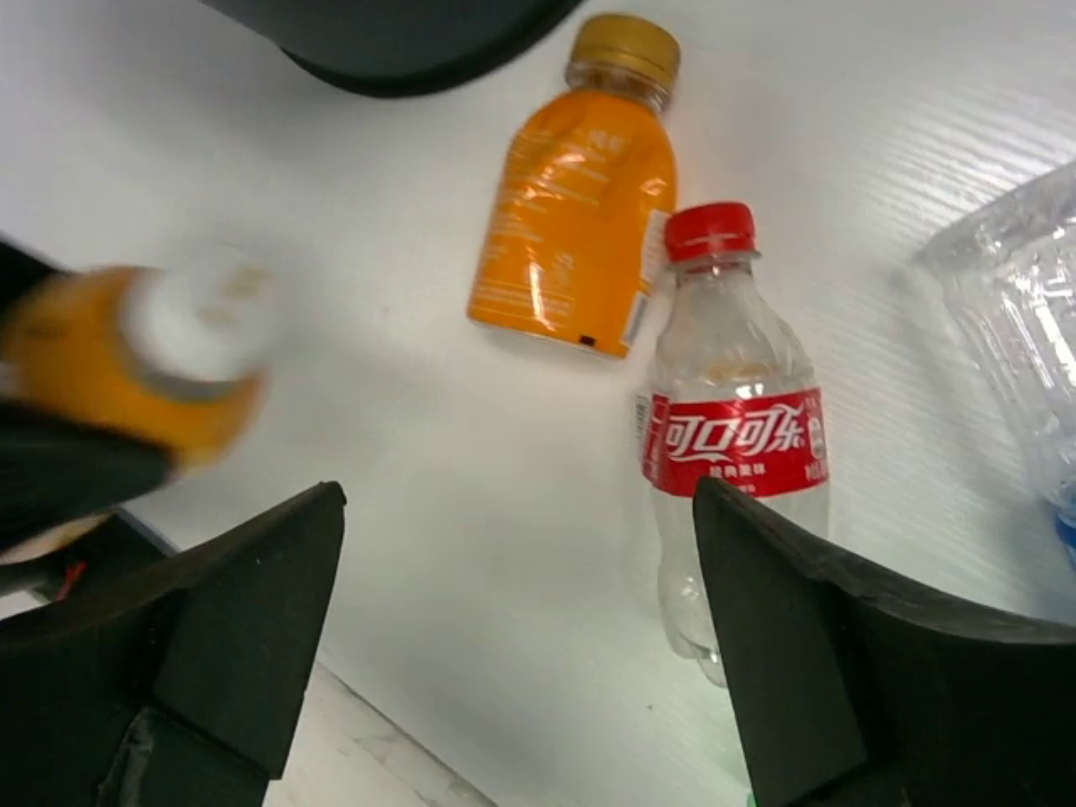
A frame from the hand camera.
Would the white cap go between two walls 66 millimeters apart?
yes
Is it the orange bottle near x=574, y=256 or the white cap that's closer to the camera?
The nearer one is the white cap.
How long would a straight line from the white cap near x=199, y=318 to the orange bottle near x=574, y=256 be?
The distance is about 120 millimeters.
